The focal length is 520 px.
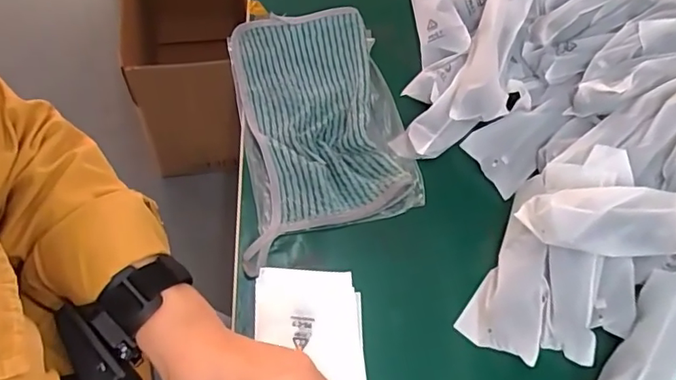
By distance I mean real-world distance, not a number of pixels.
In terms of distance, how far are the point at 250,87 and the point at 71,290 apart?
0.229 metres

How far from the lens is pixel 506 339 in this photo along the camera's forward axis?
0.404m

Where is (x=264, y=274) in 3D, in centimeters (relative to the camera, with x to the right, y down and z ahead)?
(-5.7, 6.4, 41.0)

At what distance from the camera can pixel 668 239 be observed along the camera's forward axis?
1.382 ft

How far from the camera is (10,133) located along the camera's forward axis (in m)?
0.322

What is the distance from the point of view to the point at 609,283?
0.424 meters

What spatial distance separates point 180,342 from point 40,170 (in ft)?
0.463

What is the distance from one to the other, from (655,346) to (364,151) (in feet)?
0.856

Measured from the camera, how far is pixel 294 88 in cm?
49.0

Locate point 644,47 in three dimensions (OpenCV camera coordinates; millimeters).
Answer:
(284, -134, 487)

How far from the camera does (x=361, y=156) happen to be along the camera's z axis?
0.462 meters

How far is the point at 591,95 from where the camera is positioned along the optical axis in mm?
470

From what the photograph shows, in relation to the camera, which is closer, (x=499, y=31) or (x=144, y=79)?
(x=499, y=31)

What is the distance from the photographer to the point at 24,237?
335mm

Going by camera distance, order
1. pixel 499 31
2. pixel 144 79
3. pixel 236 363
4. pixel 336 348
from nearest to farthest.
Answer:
pixel 236 363 → pixel 336 348 → pixel 499 31 → pixel 144 79

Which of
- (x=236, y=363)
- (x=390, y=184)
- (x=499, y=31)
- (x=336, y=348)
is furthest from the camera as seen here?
(x=499, y=31)

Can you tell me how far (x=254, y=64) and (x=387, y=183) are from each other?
0.172 metres

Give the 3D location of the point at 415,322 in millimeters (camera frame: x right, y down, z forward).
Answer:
(61, 103, 428)

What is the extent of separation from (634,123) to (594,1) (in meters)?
0.136

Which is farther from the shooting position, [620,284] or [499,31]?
[499,31]

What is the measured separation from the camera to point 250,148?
1.502ft

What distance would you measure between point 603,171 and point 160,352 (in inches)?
14.48

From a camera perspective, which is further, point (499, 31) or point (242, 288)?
point (499, 31)
